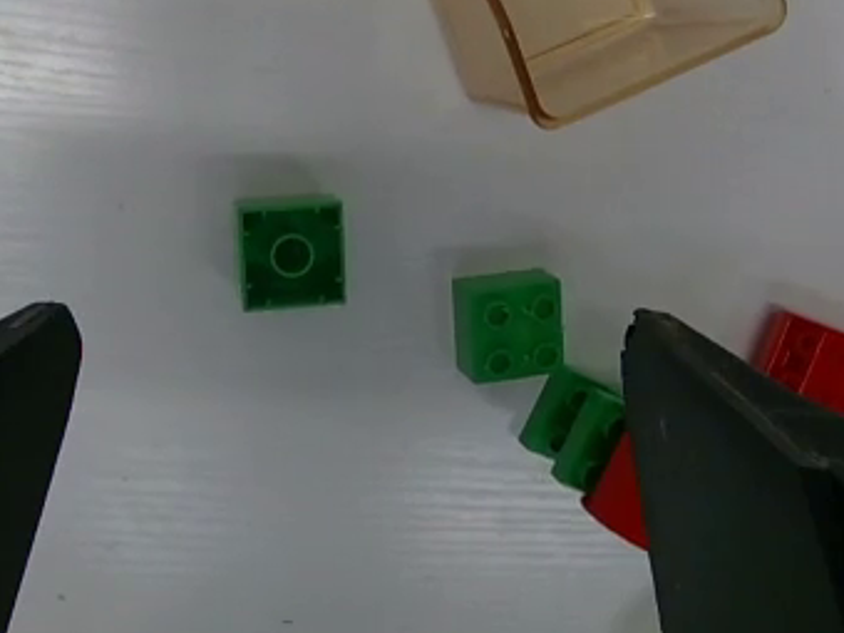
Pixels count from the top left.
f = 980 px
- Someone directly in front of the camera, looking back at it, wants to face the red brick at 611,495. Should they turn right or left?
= left
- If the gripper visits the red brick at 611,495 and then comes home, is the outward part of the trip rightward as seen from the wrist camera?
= yes
